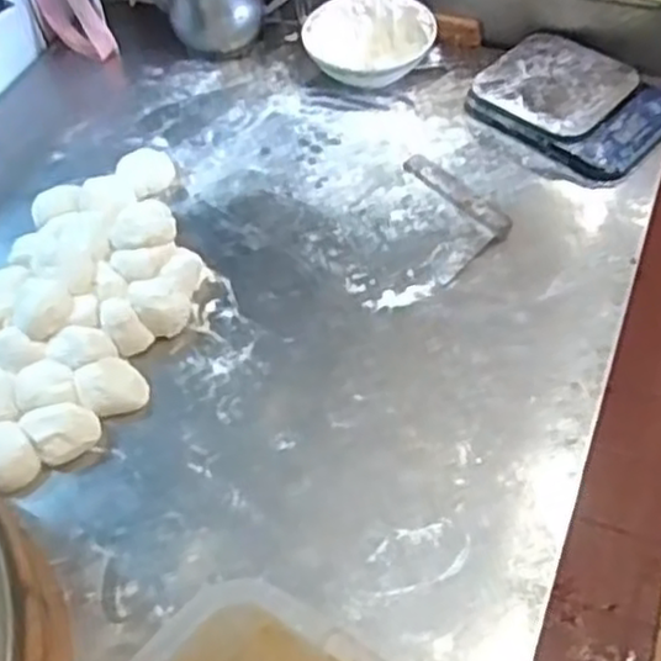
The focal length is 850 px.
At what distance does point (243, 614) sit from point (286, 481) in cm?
20.2

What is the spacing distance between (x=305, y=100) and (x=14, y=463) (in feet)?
1.80

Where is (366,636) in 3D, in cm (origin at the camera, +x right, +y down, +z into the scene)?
(2.7, 22.9, 64.0)

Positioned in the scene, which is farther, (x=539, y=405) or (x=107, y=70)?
(x=107, y=70)

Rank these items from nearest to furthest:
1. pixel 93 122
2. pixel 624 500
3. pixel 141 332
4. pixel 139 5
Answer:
1. pixel 141 332
2. pixel 93 122
3. pixel 139 5
4. pixel 624 500

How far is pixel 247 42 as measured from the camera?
1.11 m

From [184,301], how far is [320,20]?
0.41 metres

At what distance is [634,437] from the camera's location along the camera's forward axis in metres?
1.56

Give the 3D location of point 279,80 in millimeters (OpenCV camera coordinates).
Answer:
(-64, -312, 1063)

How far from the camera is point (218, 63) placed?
109.0cm

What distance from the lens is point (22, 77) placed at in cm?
112.9

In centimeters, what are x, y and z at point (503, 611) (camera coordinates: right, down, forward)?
(13.2, 21.3, 64.9)

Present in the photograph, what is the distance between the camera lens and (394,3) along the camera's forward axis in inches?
41.06

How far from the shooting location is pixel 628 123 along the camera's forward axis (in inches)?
36.63

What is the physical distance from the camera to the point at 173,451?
0.76 m

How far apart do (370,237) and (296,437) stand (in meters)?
0.24

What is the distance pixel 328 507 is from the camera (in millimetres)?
712

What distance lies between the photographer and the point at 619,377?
63.15 inches

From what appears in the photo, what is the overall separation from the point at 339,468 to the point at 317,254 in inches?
9.72

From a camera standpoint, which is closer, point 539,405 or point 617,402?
point 539,405

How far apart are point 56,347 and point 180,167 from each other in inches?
11.18

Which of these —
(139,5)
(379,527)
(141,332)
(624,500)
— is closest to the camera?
(379,527)

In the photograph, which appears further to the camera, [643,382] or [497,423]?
[643,382]
